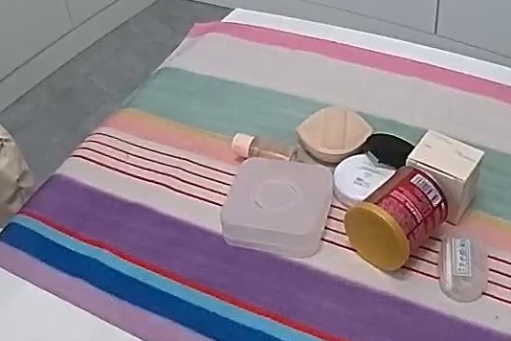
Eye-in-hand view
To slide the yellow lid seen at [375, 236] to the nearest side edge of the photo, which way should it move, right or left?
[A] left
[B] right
[B] right
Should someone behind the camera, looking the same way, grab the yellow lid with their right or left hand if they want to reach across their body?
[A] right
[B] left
[B] left
